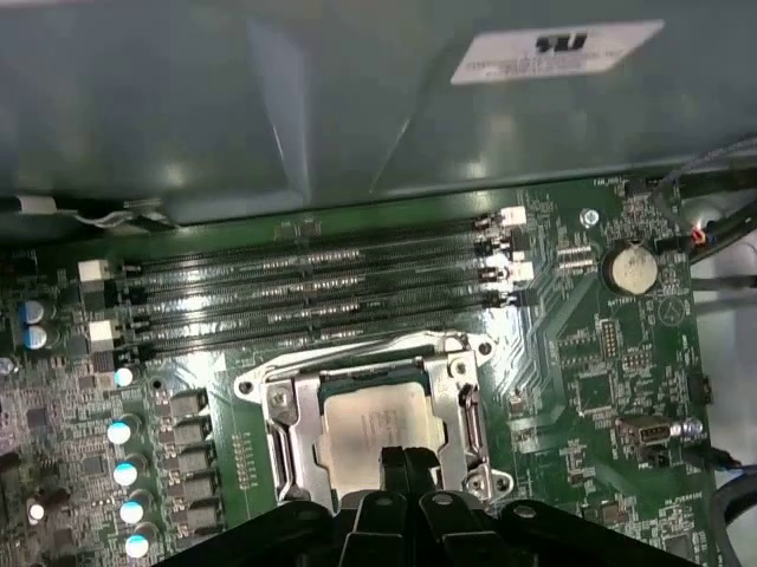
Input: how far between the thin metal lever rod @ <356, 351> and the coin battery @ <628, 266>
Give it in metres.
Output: approx 0.115 metres
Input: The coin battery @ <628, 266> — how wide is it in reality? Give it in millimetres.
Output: Around 23 millimetres, I'd say.
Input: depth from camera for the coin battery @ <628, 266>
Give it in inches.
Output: Its depth is about 7.5 inches.
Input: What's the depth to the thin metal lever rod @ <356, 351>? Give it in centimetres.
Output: That's 18.0 centimetres.
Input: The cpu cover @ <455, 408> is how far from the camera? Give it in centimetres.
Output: Close to 18.0 centimetres.
